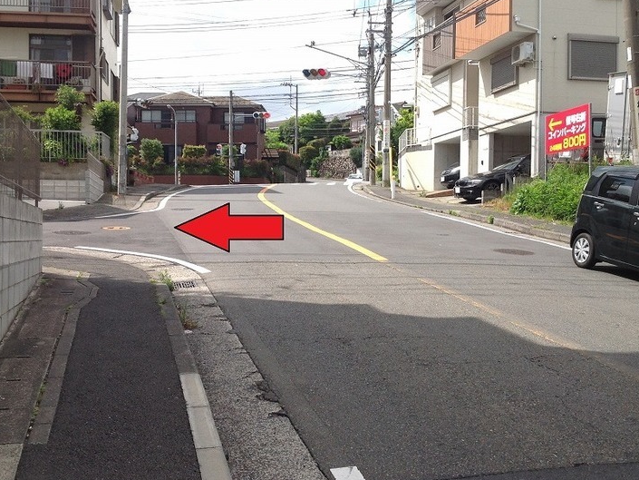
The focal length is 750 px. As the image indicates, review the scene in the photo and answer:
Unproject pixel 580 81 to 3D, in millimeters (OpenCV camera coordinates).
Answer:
(9424, -5733, 27423)

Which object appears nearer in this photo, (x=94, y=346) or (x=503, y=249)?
(x=94, y=346)

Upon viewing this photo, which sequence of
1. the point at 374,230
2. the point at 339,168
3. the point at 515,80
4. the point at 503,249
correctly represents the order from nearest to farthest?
the point at 503,249 → the point at 374,230 → the point at 515,80 → the point at 339,168

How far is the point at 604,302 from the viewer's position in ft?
31.3

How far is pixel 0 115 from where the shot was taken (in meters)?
7.36

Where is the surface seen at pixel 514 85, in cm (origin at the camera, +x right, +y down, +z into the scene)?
(735, -582, 2856)

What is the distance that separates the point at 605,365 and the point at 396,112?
206 feet

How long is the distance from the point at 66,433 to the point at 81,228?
1393 centimetres

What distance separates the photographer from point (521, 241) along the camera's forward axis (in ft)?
53.7

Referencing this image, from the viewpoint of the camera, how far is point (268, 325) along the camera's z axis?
7944mm

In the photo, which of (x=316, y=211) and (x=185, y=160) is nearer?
(x=316, y=211)

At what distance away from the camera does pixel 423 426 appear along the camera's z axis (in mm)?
5034

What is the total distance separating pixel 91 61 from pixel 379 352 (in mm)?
28491

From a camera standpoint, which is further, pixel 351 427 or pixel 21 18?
pixel 21 18

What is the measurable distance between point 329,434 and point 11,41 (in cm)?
3108

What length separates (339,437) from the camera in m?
4.84

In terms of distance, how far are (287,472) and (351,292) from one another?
5570 mm

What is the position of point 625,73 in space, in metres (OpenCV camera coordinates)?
(9.30, -5.07, 23.12)

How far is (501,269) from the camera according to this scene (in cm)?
1202

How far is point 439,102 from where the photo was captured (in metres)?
35.4

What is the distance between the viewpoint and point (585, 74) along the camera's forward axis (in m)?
27.5

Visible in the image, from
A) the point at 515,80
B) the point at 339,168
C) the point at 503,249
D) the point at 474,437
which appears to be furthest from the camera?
the point at 339,168

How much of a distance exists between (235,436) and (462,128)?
94.3ft
